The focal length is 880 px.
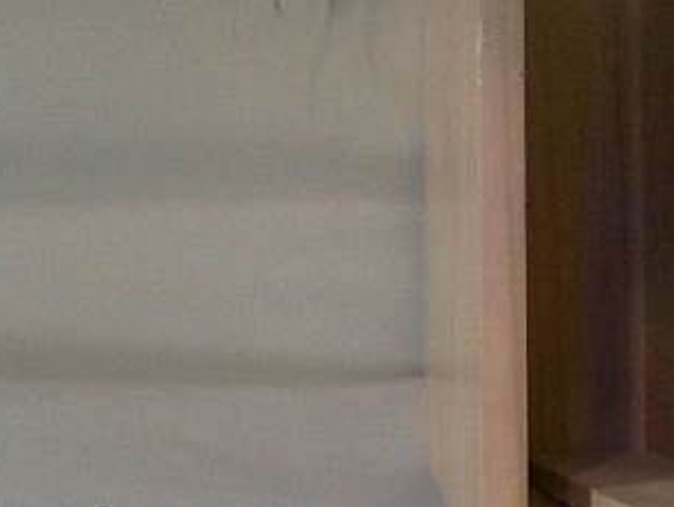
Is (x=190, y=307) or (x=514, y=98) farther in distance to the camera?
(x=190, y=307)

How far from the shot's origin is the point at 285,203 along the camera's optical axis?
20.41 inches

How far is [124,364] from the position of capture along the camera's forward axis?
0.495m

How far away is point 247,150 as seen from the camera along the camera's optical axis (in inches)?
20.51

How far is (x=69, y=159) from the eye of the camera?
0.524 meters

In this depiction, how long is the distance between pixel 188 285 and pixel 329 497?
145 mm

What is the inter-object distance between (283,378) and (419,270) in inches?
3.93

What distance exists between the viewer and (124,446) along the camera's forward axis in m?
0.467

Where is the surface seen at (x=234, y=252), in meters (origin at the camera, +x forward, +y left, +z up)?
(0.513, 0.058, 0.000)

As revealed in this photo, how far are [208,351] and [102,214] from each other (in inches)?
3.96

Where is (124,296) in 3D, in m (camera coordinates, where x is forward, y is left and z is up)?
(0.507, 0.120, -0.025)

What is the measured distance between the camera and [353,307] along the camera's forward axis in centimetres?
50.4

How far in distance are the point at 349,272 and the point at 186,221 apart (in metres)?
0.098

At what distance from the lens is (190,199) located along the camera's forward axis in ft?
1.706

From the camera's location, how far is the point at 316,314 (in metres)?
0.503

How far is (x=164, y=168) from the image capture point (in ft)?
1.713

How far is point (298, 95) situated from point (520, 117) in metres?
0.299

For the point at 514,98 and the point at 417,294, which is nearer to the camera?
the point at 514,98

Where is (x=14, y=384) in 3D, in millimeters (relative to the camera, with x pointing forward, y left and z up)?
(483, 175, -72)

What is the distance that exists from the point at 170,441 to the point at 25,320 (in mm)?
112
